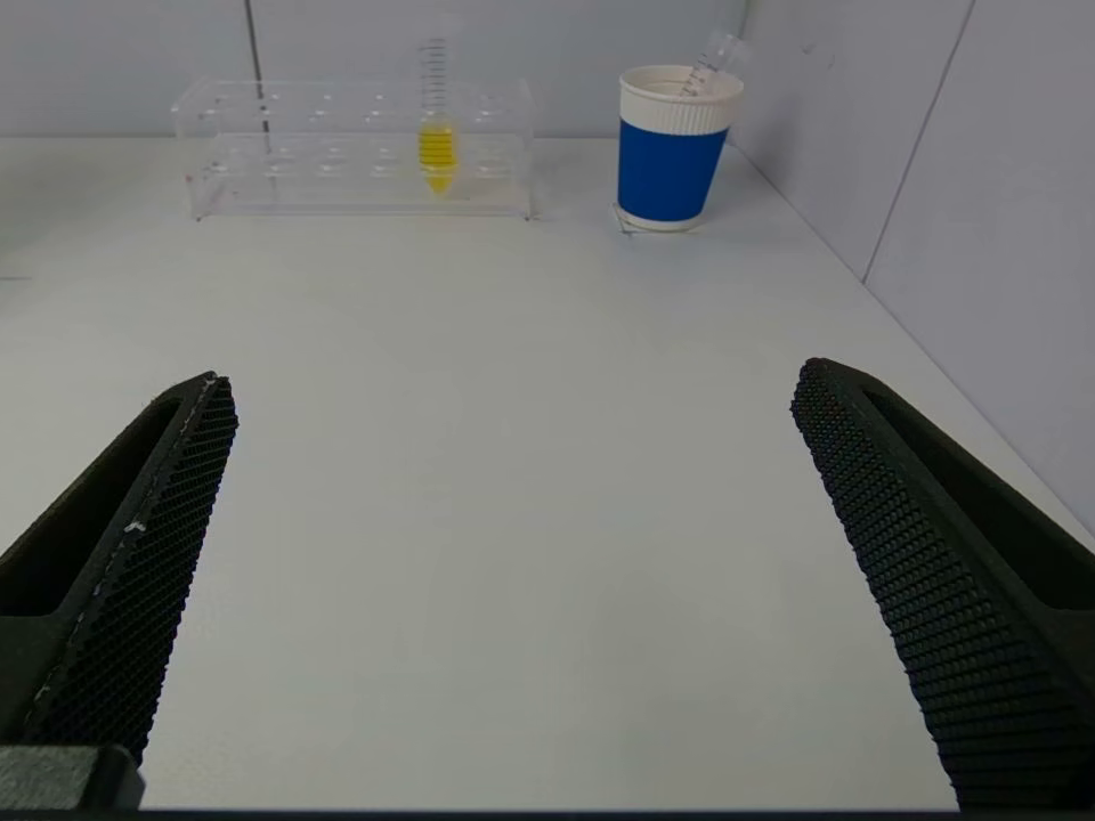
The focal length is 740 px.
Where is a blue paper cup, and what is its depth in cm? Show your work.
Location: (672, 123)
Endpoints: (677, 229), (682, 66)
Span in the image = √((682 − 677)² + (229 − 66)²) = 163 px
Real span ≈ 10.8 cm
Distance = focal length × real span / span in the image = 740 × 10.8 / 163 = 49.0 cm
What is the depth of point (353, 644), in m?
0.249
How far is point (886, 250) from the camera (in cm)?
42.7
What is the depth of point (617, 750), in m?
0.221
